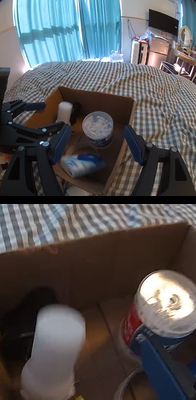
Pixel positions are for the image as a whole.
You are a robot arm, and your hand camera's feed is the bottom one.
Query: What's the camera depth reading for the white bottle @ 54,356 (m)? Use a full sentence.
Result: The distance between the lens and the white bottle @ 54,356 is 0.15 metres.
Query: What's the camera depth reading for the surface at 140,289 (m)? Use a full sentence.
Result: The range from the camera to the surface at 140,289 is 0.18 metres.
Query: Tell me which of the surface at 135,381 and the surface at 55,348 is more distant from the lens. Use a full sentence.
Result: Of the surface at 135,381 and the surface at 55,348, the more remote from the camera is the surface at 135,381.
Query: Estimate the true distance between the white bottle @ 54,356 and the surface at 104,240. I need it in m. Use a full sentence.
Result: In the real scene, the white bottle @ 54,356 and the surface at 104,240 are separated by 0.10 metres, point to point.
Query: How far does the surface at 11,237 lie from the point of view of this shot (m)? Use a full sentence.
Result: From the viewpoint of this photo, the surface at 11,237 is 0.30 metres away.
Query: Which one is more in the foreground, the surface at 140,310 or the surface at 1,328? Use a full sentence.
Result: In this photo, of the surface at 140,310 and the surface at 1,328, the one closer to the camera is the surface at 140,310.
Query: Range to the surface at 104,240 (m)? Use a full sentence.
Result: The surface at 104,240 lies at roughly 0.19 metres from the camera.
